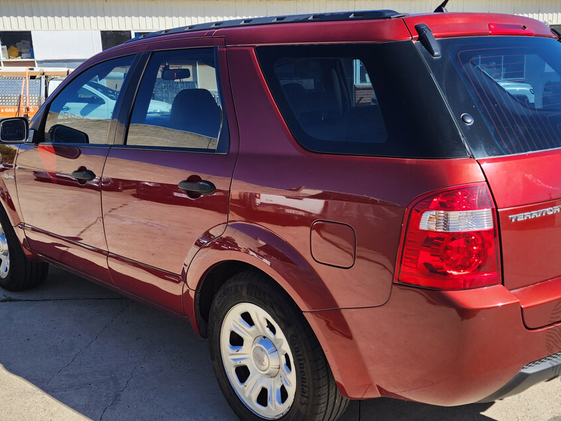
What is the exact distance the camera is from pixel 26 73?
541 inches

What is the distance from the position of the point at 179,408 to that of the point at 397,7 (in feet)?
63.3

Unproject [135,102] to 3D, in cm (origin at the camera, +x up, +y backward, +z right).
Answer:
(59, -319, -80)

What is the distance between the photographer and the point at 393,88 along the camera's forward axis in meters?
2.04

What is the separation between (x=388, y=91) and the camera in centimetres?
205

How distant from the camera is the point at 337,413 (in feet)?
7.92

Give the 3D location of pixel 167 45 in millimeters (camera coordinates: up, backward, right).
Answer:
(875, -3073, -595)

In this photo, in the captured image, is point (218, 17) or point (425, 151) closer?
point (425, 151)

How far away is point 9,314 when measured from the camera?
431 centimetres

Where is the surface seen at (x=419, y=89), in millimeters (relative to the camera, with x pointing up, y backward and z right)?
(427, -1983, 491)

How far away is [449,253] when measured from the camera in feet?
6.07

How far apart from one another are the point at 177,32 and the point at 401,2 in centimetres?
1843

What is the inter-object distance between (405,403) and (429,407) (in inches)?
4.9

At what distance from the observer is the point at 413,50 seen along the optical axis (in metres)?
2.04

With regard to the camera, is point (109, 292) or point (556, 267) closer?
point (556, 267)

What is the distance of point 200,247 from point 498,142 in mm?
1405

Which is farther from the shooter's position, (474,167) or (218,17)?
(218,17)

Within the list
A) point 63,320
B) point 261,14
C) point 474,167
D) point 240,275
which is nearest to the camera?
point 474,167

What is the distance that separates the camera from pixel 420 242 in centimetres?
188

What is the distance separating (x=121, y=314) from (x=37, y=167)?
1.18 m

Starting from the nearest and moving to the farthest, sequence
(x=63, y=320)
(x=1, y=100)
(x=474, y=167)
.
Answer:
(x=474, y=167)
(x=63, y=320)
(x=1, y=100)

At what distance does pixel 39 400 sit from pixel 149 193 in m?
1.28

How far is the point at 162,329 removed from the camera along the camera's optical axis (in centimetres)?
391
